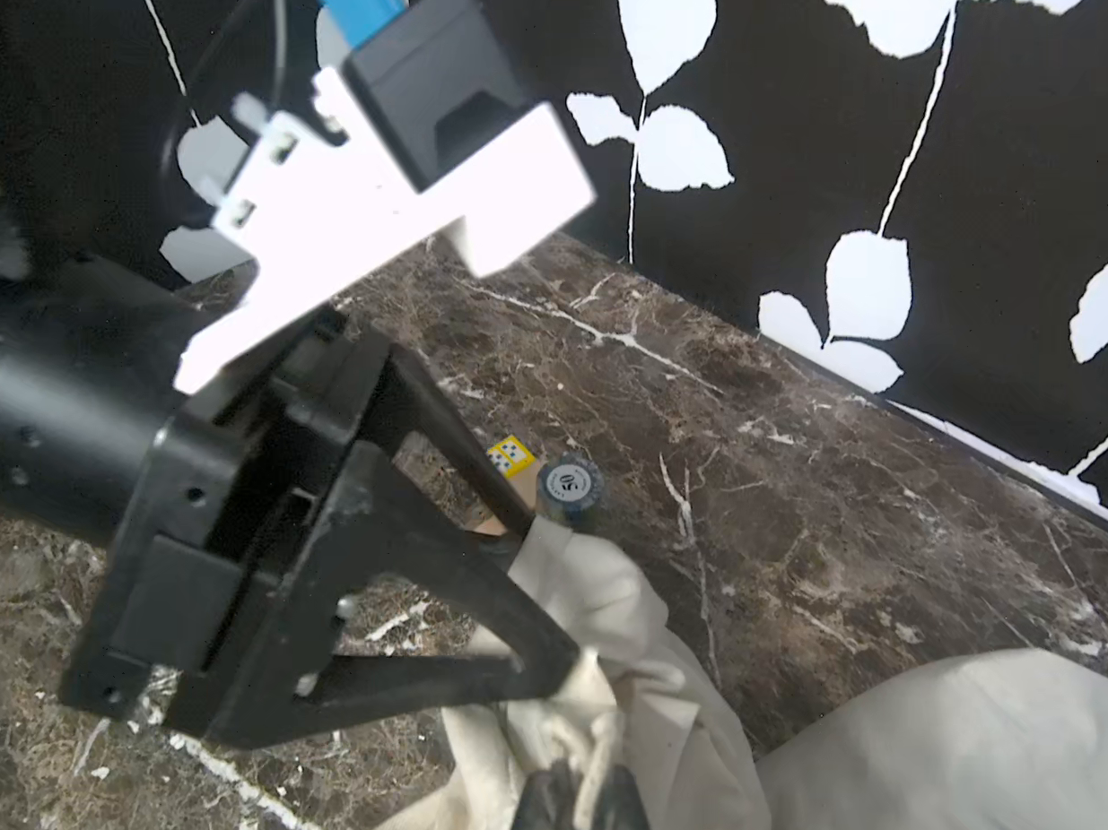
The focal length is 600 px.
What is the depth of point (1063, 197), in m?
0.383
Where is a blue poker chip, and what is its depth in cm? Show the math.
Position in the image: (571, 479)
Edges: (538, 478), (601, 500)
Size in the image = sqrt((601 - 538)**2 + (500 - 478)**2) = 67 px
Actual size ~ 3.9 cm
Depth = focal length * actual size / size in the image = 600 * 3.9 / 67 = 34.9 cm
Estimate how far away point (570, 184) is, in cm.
11.4
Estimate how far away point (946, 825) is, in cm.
22.5
